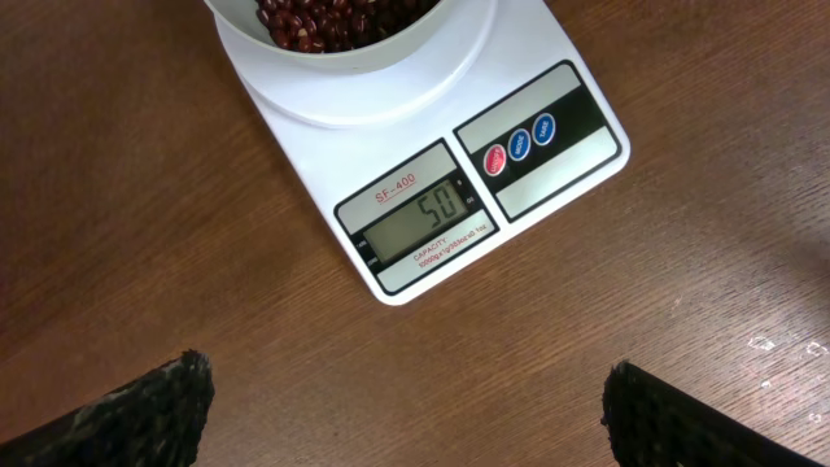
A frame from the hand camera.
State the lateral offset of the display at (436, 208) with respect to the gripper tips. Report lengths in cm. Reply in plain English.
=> Roughly 1.1 cm to the right.
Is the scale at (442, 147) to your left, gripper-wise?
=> no
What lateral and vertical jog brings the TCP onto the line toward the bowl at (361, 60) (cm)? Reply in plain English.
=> Move the gripper 2.2 cm to the left and 6.1 cm up.
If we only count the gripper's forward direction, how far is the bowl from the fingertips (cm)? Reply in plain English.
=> 11.4 cm more.
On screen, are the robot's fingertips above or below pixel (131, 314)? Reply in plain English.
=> The robot's fingertips appear below pixel (131, 314) in the 2D image.
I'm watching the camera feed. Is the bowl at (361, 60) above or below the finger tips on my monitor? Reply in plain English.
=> The bowl at (361, 60) appears above the finger tips in the 2D image.
